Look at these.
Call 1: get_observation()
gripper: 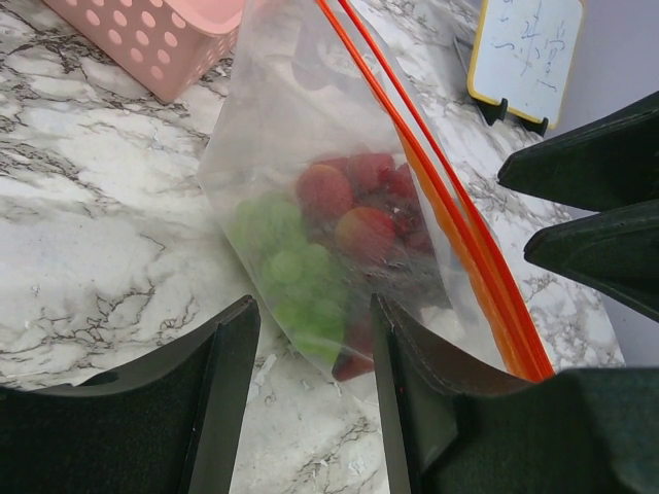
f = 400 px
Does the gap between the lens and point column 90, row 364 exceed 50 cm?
No
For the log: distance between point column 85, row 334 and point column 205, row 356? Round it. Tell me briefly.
16 cm or so.
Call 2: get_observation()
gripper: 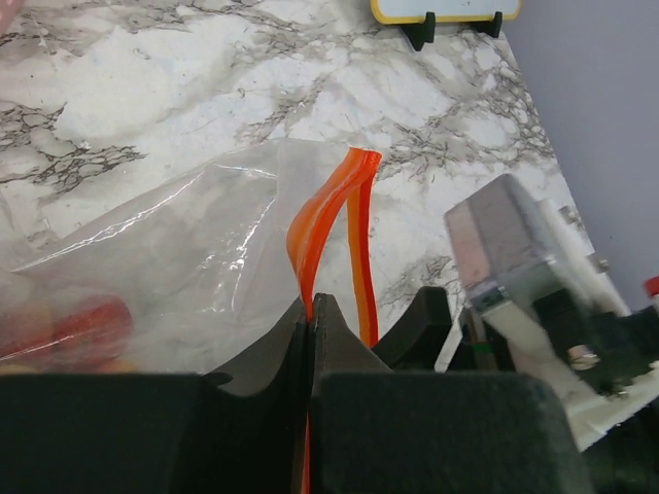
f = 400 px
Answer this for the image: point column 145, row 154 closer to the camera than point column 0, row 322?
No
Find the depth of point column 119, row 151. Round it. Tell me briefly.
It's 28 cm away.
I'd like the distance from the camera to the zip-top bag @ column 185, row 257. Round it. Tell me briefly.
Estimated at 29 cm.
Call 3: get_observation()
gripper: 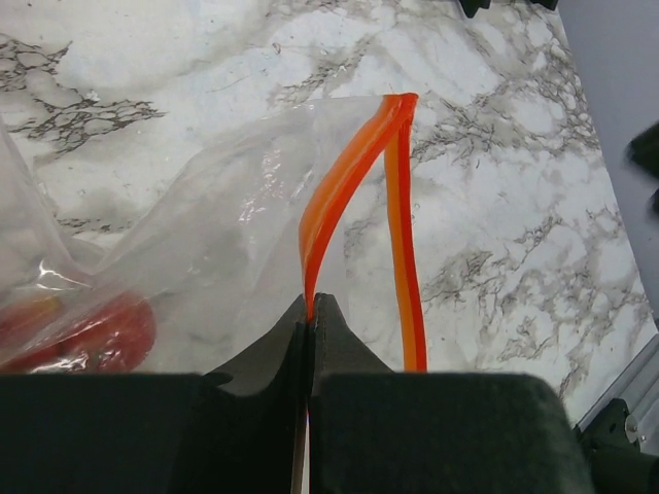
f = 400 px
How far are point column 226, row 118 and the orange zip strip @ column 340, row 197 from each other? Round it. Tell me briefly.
My estimate is 17 cm.
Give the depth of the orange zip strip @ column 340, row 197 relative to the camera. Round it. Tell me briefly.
About 13 cm.
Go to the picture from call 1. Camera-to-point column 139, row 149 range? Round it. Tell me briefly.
It's about 26 cm away.
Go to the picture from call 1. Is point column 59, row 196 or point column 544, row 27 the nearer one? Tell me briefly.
Point column 59, row 196 is the nearer one.
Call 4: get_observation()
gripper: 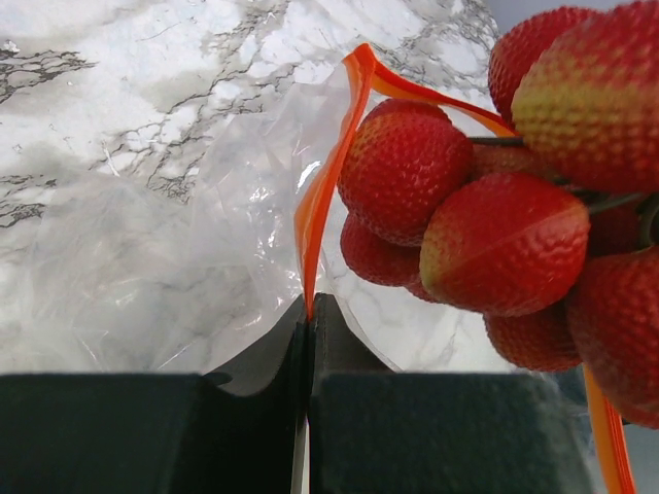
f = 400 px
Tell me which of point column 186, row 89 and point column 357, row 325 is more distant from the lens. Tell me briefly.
Point column 357, row 325.
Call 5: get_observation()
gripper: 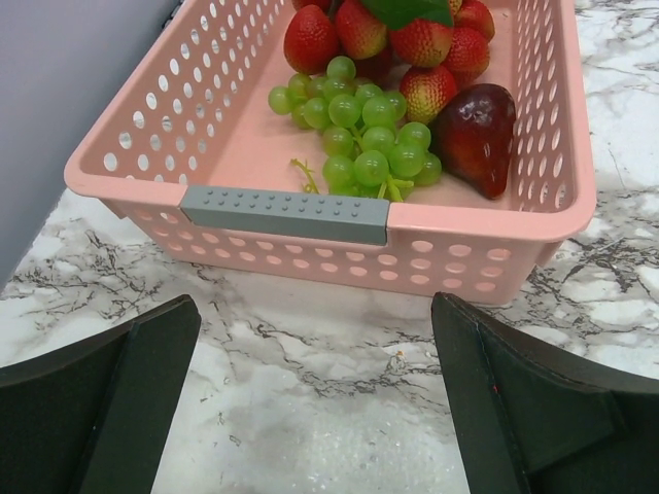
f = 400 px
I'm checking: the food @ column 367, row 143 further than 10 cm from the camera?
Yes
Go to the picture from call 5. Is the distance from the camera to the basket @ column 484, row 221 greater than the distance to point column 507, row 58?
No
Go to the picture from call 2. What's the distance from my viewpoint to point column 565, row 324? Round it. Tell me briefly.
Roughly 9 cm from the viewpoint.
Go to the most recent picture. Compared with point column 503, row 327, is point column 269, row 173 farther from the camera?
Yes
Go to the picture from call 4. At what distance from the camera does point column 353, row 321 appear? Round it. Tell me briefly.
It's roughly 31 cm from the lens.
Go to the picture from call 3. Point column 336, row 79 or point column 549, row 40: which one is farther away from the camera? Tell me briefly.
Point column 549, row 40, it's more distant.
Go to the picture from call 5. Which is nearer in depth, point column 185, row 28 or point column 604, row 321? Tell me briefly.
It looks like point column 604, row 321 is nearer.
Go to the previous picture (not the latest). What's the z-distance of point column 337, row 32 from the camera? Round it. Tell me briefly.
It's roughly 37 cm from the lens.
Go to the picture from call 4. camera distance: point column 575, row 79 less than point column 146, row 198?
Yes
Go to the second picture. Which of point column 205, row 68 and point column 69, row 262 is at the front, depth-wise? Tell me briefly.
Point column 69, row 262 is closest.
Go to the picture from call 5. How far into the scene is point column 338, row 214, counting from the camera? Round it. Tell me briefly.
14 cm, roughly.
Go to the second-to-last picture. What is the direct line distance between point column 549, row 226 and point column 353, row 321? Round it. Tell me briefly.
They're about 23 cm apart.
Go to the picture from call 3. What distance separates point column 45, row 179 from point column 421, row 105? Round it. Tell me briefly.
I'd say 30 cm.
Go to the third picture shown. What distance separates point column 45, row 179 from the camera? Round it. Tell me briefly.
It's roughly 21 cm from the lens.
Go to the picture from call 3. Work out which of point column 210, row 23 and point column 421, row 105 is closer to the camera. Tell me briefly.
point column 210, row 23
